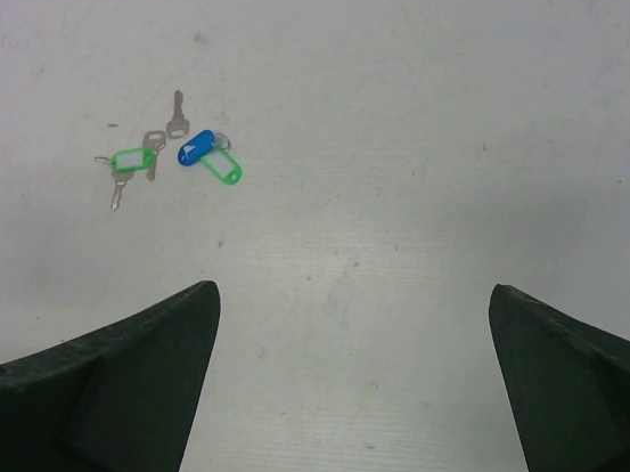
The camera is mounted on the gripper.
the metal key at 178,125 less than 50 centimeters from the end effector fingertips Yes.
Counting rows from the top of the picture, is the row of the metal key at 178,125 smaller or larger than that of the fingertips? Smaller.
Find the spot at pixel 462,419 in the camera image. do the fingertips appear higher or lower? Higher.
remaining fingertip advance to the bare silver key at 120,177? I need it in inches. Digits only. 10.2
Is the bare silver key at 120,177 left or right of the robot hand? left
